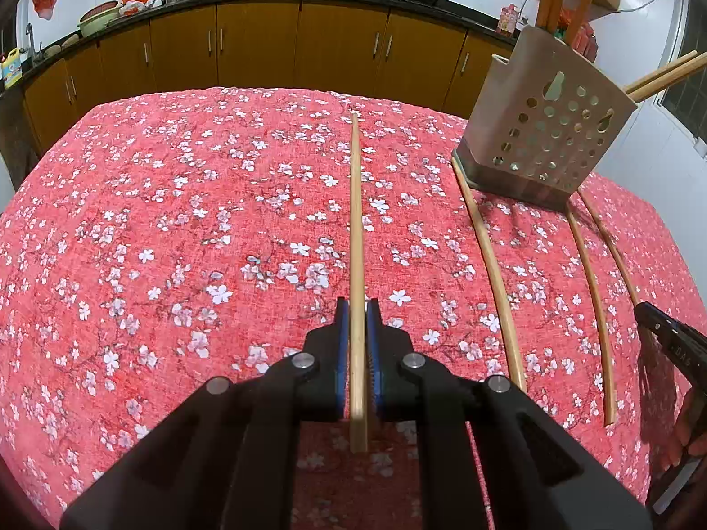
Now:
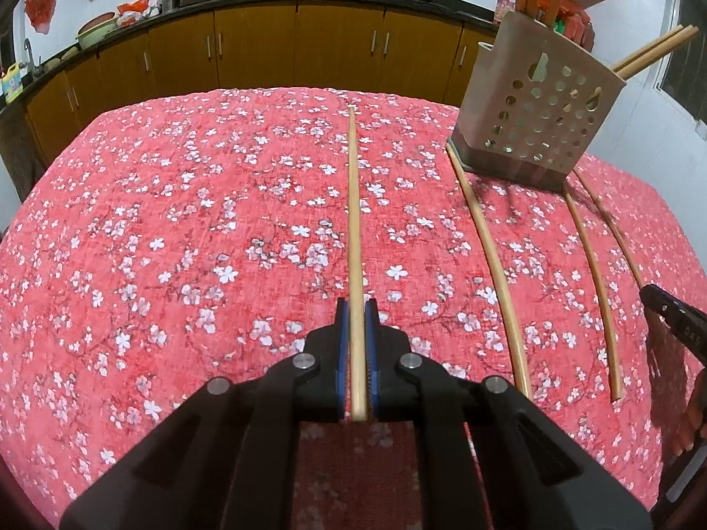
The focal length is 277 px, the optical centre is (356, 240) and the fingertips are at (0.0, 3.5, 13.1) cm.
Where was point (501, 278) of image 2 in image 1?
[504, 303]
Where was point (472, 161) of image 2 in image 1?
[478, 178]
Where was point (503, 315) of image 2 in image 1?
[505, 342]
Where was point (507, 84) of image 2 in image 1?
[521, 101]
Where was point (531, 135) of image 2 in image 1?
[540, 154]
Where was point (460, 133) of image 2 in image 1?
[467, 147]
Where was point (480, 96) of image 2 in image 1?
[491, 111]
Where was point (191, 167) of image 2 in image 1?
[184, 171]
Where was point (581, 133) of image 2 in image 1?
[589, 154]
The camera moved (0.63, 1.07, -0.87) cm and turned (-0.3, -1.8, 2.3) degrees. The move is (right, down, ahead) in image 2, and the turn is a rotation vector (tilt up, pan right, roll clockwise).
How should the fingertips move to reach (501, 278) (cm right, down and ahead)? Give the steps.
In image 1: (504, 303)
Lens distortion: too large to triangulate
Depth ≈ 14.7 cm
Right of the camera ≈ 8.6 cm
Down from the camera ≈ 2.2 cm
From the fingertips = (right, down, depth) − fingertips = (8.6, 2.2, 14.7) − (0.0, 3.5, 13.1) = (8.6, -1.3, 1.6) cm
Between the fingers? no
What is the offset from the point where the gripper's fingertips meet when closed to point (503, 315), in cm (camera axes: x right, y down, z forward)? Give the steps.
In image 1: (505, 342)
Lens distortion: too large to triangulate
Depth ≈ 13.6 cm
Right of the camera ≈ 8.3 cm
Down from the camera ≈ 4.2 cm
From the fingertips = (right, down, depth) − fingertips = (8.3, 4.2, 13.6) − (0.0, 3.5, 13.1) = (8.3, 0.7, 0.5) cm
Between the fingers? no
